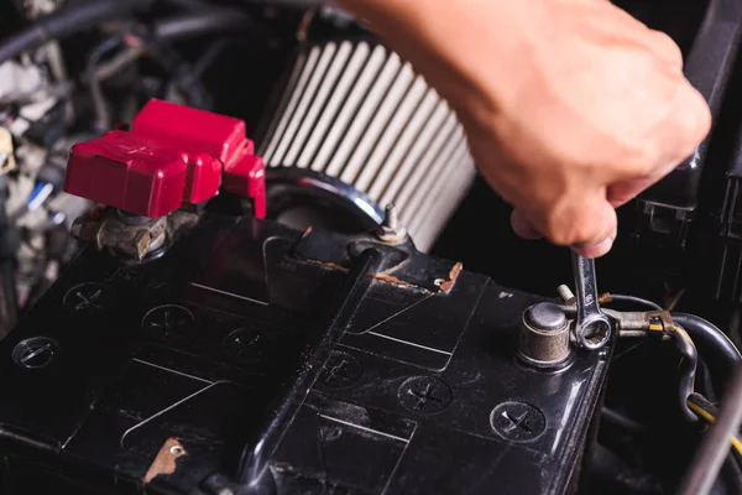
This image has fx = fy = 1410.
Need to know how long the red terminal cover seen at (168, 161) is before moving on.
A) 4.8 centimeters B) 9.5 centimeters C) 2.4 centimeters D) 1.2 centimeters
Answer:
B
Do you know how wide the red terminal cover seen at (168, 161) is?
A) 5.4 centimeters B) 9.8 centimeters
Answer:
A
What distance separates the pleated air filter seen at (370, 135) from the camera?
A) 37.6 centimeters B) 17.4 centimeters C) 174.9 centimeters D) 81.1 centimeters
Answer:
D
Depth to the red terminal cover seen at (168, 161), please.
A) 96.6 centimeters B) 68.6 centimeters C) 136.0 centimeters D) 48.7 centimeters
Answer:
B
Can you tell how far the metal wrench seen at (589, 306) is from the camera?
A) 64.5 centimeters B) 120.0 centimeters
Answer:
A
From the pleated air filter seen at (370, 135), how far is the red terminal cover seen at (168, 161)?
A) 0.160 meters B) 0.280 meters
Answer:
A
